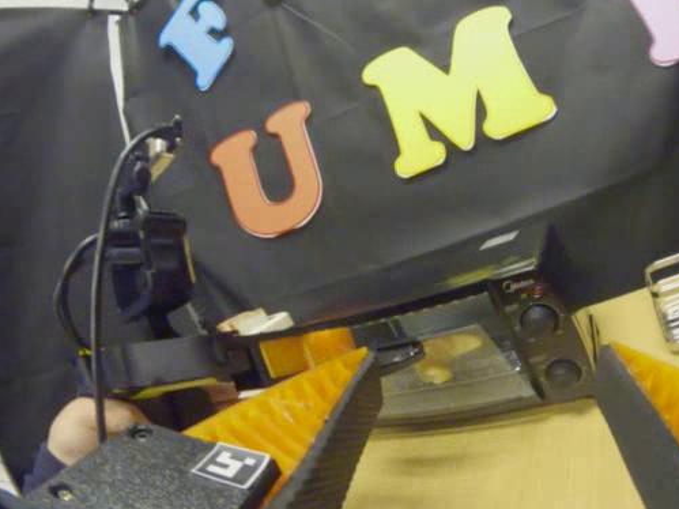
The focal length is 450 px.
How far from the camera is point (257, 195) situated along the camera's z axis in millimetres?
1053

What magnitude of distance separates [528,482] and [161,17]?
1.596 m

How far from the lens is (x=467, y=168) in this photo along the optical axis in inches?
31.99

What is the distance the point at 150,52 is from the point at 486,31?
1092 mm

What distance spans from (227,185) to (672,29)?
3.566 feet

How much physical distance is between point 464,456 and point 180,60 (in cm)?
130.0

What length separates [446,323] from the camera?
0.426 metres

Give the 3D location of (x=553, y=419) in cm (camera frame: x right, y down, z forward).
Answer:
(21.0, 21.4, 40.4)

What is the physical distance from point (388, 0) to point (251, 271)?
80.7 centimetres

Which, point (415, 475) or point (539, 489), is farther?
point (415, 475)

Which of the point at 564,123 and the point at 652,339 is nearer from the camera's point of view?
the point at 652,339

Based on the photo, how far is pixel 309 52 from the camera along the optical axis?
945 millimetres

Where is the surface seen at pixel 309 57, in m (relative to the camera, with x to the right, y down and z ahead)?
(-0.098, -0.513, 0.946)

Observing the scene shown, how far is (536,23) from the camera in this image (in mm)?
679

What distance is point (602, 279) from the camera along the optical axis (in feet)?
2.298

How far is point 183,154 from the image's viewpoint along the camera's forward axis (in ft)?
3.851

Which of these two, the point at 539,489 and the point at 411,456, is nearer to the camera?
the point at 539,489

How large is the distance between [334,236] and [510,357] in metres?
0.609

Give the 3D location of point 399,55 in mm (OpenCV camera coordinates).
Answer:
(109, -487, 855)

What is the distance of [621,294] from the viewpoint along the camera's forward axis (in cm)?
68.5

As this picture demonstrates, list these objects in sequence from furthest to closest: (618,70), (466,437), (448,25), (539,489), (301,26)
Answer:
(301,26)
(448,25)
(618,70)
(466,437)
(539,489)

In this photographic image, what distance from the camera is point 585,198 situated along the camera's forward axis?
68.9cm

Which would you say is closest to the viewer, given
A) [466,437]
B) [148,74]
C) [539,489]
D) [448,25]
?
[539,489]
